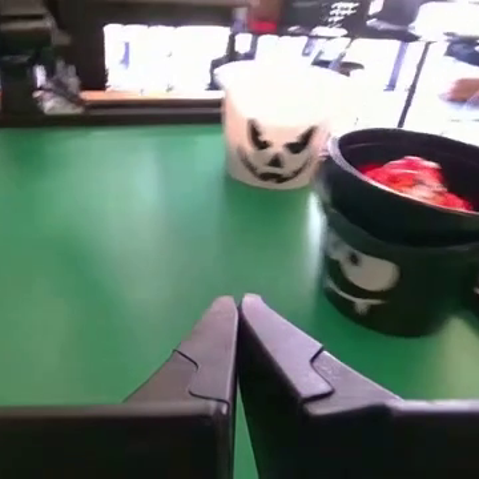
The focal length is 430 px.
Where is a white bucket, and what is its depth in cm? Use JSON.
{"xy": [288, 101], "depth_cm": 44.2}
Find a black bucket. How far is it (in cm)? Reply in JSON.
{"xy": [397, 286], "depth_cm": 29.2}
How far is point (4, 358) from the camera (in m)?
0.274
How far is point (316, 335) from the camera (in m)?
0.316
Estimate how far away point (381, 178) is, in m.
0.318
